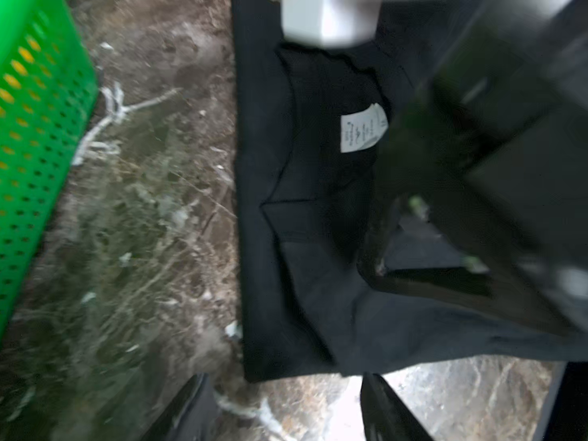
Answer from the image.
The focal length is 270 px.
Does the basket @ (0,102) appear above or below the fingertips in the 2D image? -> Above.
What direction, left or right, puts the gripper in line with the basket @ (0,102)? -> Left.
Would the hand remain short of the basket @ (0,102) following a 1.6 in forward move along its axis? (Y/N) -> Y.
